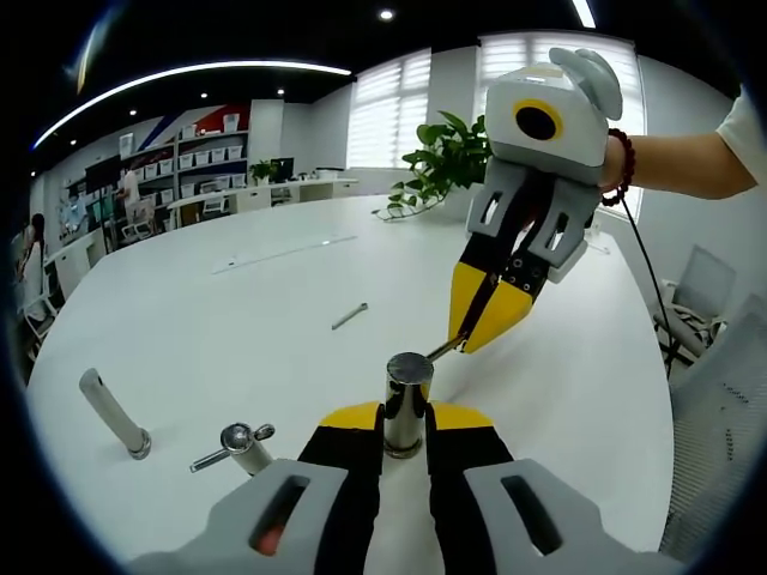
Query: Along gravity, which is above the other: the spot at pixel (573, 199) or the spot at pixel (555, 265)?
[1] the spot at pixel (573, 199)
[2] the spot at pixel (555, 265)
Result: [1] the spot at pixel (573, 199)
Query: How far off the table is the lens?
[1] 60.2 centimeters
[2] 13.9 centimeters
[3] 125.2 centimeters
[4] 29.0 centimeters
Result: [2] 13.9 centimeters
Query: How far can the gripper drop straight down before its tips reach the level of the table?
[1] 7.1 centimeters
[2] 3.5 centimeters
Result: [2] 3.5 centimeters
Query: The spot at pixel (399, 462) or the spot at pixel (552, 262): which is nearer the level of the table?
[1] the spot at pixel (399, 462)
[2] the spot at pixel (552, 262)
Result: [1] the spot at pixel (399, 462)
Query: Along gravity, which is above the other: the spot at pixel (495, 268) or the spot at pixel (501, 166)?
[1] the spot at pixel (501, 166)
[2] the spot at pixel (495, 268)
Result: [1] the spot at pixel (501, 166)
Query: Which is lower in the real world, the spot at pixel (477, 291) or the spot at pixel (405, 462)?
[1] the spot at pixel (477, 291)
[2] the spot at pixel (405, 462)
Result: [2] the spot at pixel (405, 462)
